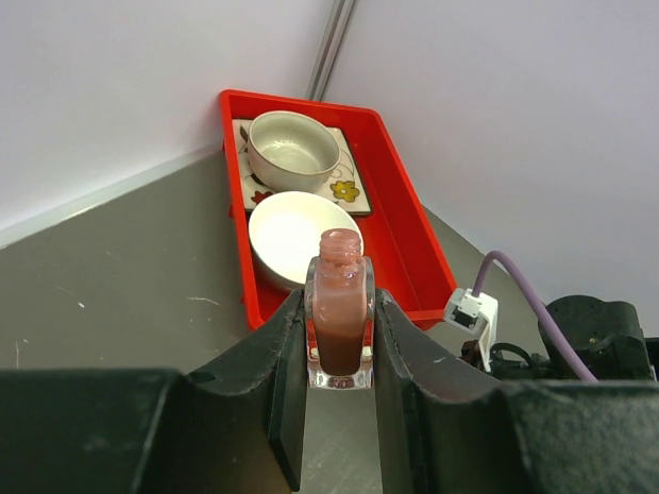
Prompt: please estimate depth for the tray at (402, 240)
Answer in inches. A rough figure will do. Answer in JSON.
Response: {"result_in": 27}

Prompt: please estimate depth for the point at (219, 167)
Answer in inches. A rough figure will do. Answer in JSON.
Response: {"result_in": 27}

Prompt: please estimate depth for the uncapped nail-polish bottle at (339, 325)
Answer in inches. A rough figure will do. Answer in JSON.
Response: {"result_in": 5}

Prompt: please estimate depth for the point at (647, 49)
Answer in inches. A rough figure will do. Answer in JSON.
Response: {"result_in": 20}

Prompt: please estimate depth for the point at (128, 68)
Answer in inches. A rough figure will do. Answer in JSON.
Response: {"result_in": 20}

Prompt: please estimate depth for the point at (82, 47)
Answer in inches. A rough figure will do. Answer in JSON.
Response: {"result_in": 18}

